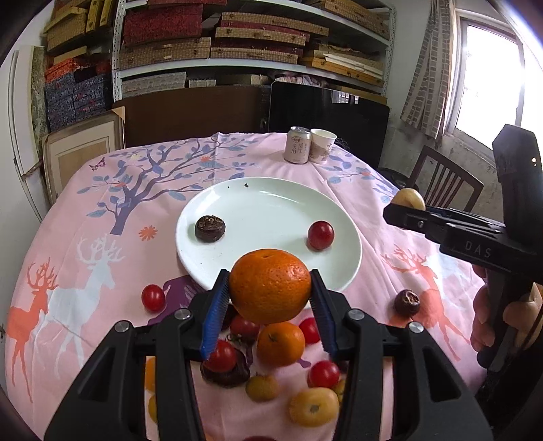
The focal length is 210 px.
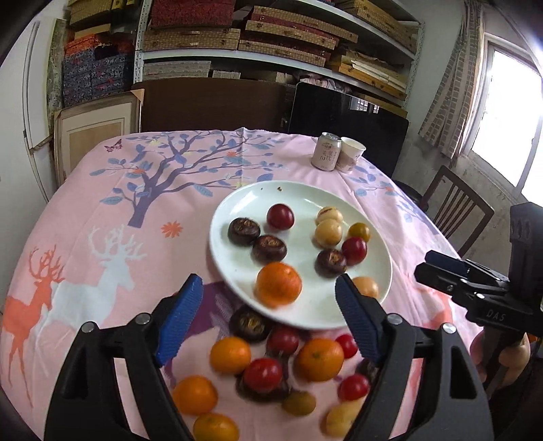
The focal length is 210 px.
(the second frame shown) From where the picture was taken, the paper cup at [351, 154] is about 494 millimetres away.
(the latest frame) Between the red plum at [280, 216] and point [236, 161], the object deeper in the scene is point [236, 161].
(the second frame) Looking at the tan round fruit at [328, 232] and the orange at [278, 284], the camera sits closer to the orange.
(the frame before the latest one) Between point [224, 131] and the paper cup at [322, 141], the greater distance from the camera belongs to point [224, 131].
